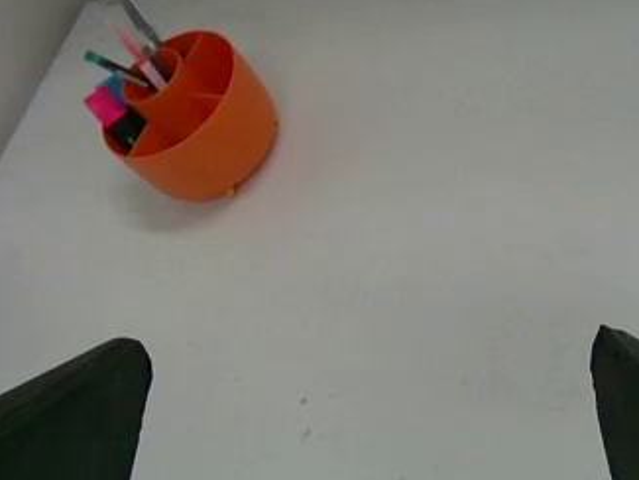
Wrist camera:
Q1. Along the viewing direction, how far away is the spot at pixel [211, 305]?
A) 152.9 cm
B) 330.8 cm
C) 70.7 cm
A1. C

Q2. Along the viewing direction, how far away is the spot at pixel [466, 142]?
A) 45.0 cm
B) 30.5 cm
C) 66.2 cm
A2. C

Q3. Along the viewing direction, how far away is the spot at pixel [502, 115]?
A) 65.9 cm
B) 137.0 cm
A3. A

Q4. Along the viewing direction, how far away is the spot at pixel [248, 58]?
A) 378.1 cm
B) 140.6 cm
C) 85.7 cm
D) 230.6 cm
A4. C

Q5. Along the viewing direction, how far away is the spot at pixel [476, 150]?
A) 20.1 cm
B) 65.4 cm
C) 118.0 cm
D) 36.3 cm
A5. B

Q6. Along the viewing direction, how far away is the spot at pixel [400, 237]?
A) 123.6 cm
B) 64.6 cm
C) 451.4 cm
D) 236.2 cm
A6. B

